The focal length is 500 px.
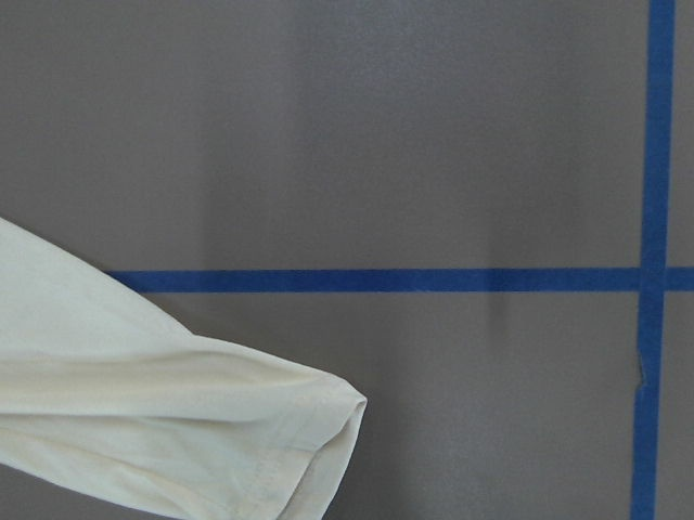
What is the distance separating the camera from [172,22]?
0.214 metres

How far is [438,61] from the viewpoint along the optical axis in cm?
20.5

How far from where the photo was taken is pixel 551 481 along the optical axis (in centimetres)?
21.7

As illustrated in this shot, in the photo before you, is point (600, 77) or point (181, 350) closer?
point (600, 77)

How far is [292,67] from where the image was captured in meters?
0.211

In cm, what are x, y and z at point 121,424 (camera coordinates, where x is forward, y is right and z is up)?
(22.9, -10.3, -7.6)

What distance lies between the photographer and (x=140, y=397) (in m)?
0.221

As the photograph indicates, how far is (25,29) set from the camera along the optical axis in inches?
8.67

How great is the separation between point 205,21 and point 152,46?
26 mm

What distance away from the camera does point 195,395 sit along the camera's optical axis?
21.9 cm

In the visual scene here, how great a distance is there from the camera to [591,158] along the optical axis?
20.3 centimetres

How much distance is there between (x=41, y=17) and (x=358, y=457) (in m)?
0.240

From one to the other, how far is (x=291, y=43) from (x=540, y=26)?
101mm

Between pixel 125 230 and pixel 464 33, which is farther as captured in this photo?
pixel 125 230

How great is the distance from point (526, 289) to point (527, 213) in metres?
0.032

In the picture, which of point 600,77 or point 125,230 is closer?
point 600,77

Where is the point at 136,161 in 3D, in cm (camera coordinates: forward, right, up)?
(22.1, -9.3, 4.3)

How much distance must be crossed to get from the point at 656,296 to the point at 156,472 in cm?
23.1

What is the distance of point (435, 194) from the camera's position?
21.0 centimetres

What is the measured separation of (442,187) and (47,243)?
0.582 ft

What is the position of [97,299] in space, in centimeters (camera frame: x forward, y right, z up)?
(22.2, -11.1, -1.8)
